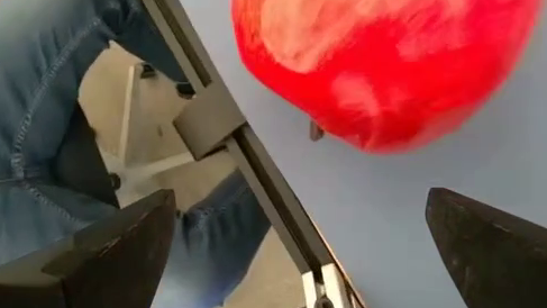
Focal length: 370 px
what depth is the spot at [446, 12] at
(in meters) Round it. Somewhere near 0.08m.
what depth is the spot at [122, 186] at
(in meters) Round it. Somewhere near 1.11m.
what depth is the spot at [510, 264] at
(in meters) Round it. Somewhere near 0.08m.
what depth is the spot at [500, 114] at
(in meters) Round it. Somewhere near 0.13m.
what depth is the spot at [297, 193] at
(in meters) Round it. Somewhere near 0.17m.
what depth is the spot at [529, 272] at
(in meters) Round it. Somewhere near 0.07m.
